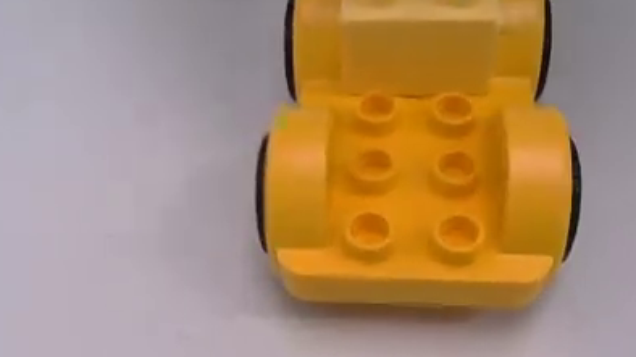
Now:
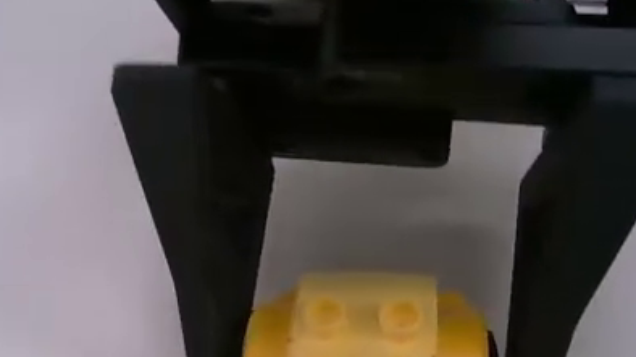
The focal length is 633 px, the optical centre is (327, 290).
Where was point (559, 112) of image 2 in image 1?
moved
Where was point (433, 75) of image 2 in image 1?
out of view
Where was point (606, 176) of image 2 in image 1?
out of view
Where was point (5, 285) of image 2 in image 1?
[34, 12]
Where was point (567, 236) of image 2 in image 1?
moved
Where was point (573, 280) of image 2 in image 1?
moved
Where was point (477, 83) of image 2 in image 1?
out of view
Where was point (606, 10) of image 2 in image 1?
out of view
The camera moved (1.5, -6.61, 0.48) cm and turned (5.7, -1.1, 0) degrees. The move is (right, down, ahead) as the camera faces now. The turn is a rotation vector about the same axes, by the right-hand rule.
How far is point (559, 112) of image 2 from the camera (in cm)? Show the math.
Same point in image 1: it moved, so can't triangulate
Estimated depth: about 12.8 cm
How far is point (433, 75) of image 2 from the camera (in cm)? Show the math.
Same point in image 1: out of view, so can't triangulate
Estimated depth: about 12.1 cm
